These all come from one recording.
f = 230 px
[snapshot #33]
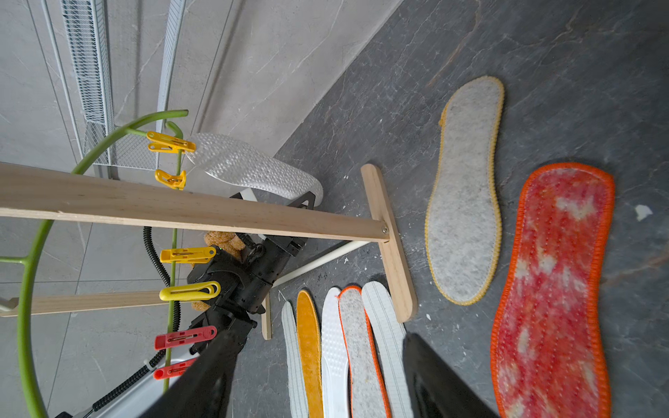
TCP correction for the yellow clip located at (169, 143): 8 inches to the left and 1 inch up
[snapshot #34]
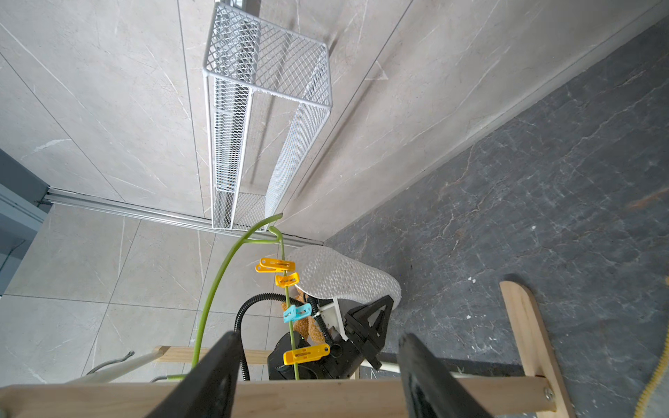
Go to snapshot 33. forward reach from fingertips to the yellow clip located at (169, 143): 10 inches
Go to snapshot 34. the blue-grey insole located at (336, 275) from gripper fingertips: 12 inches
